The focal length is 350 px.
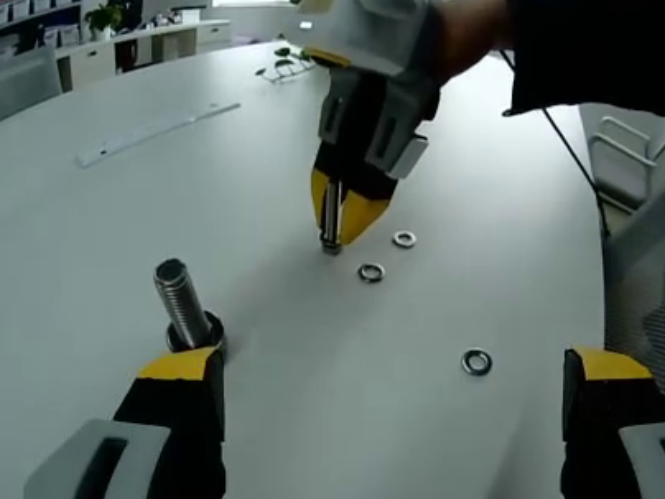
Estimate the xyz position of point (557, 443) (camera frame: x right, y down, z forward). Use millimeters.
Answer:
(119, 117, 145)

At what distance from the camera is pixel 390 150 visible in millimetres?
209

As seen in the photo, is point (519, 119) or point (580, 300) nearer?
point (580, 300)

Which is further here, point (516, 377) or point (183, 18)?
point (183, 18)

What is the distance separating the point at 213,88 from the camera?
25.49 inches

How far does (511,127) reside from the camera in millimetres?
563

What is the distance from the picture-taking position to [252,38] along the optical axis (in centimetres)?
330.7

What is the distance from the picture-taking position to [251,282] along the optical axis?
24.5 cm

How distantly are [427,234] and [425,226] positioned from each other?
0.51 inches

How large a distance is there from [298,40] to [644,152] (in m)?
1.68

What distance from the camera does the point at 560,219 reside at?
321mm

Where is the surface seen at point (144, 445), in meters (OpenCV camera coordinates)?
(-0.104, 0.107, 0.145)

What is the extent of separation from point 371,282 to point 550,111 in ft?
2.60

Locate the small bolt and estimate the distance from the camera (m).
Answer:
[328,233], 0.267 m

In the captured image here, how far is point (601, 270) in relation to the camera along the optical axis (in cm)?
25.6

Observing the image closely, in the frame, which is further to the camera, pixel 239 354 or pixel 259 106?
pixel 259 106

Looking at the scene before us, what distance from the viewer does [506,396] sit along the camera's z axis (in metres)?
0.17

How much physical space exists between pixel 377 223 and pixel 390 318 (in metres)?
0.11
